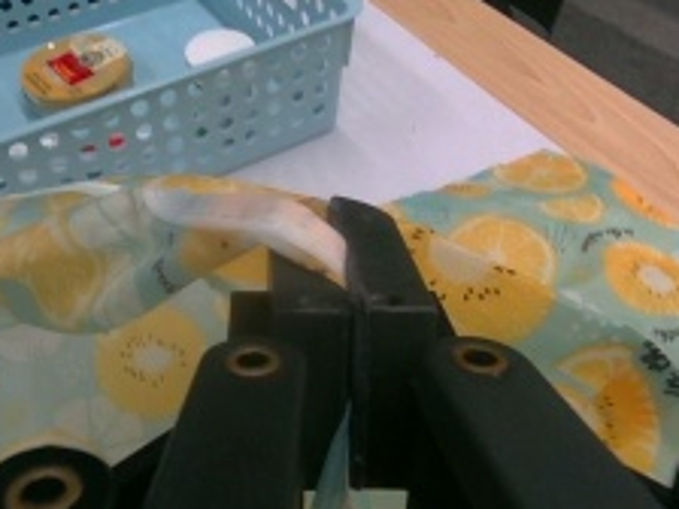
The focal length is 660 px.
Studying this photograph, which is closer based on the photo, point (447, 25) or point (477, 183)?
point (477, 183)

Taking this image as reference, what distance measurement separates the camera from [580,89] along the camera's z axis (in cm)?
46.5

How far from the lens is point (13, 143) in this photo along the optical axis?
0.275m

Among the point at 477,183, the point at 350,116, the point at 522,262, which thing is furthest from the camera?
the point at 350,116

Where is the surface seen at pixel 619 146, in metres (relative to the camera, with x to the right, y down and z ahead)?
(0.173, -0.068, 0.428)

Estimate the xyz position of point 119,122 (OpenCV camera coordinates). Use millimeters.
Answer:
(-105, -63, 302)

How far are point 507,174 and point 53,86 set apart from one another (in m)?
0.272

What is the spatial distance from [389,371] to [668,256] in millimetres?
290

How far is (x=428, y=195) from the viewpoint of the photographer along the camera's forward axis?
360 mm

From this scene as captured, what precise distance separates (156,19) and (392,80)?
0.186 metres

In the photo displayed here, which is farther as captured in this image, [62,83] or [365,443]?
[62,83]

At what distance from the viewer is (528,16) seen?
4.458 feet

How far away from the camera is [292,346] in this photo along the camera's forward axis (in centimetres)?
7.4

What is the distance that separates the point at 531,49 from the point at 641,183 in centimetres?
14.4

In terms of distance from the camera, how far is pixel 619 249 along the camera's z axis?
0.330 meters

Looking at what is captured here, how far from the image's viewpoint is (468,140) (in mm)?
402

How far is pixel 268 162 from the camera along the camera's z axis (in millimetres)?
383

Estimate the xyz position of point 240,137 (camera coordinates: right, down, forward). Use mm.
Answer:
(-55, -65, 359)

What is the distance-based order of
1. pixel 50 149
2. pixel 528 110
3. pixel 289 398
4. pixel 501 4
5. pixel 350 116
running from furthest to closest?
pixel 501 4
pixel 528 110
pixel 350 116
pixel 50 149
pixel 289 398

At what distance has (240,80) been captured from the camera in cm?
32.6

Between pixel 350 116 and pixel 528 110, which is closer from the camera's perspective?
pixel 350 116

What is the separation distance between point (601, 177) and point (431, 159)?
9.0cm

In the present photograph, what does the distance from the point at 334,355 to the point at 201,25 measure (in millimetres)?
439
